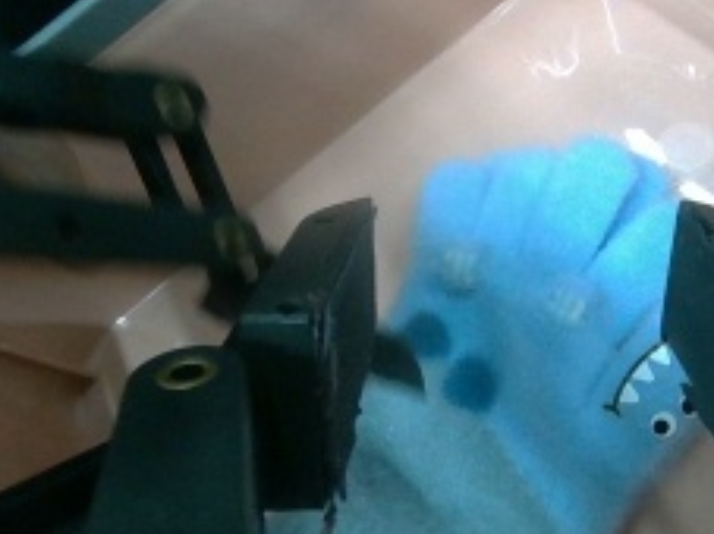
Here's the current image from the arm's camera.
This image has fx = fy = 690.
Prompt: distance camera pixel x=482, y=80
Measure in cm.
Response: 22

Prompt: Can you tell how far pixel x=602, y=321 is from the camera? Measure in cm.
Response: 15

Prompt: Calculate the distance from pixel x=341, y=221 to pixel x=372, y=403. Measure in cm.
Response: 8

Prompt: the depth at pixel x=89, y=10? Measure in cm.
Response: 17

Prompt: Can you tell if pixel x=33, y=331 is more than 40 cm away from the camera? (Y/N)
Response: N.

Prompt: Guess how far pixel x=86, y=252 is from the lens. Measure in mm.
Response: 103

